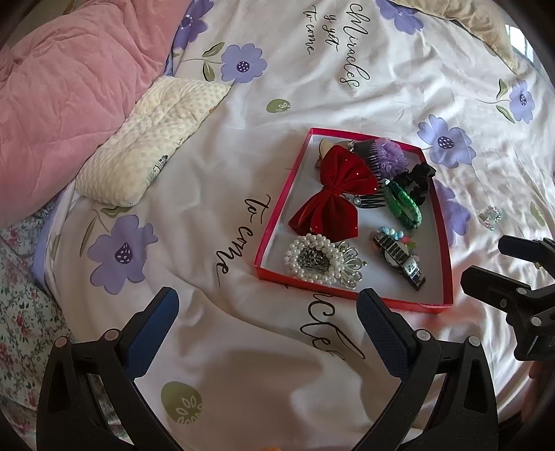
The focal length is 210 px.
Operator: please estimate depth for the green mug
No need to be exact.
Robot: I can't see the green mug here.
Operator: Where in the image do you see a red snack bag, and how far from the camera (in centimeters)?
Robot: I can't see the red snack bag here.
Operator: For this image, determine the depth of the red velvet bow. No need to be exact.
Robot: About 24 centimeters.
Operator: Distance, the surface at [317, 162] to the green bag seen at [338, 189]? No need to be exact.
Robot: No green bag in view, so I can't say.
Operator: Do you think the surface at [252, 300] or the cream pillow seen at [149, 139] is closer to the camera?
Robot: The surface at [252, 300].
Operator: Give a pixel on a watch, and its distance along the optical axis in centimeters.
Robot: [399, 257], 19 centimeters
